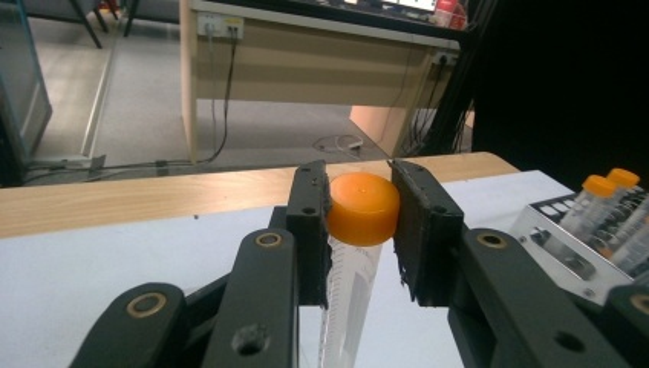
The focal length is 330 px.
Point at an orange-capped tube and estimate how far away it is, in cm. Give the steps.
Position in the image: (362, 210)
Endpoints: (331, 205), (398, 213)
Apparent size = sqrt((398 - 331)**2 + (213 - 205)**2) = 67 px
Physical size ~ 1.9 cm
Distance from the camera = focal length * physical size / apparent size = 330 * 1.9 / 67 = 9.4 cm
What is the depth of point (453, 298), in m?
0.078
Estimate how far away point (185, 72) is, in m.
1.524
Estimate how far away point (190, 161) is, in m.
1.608
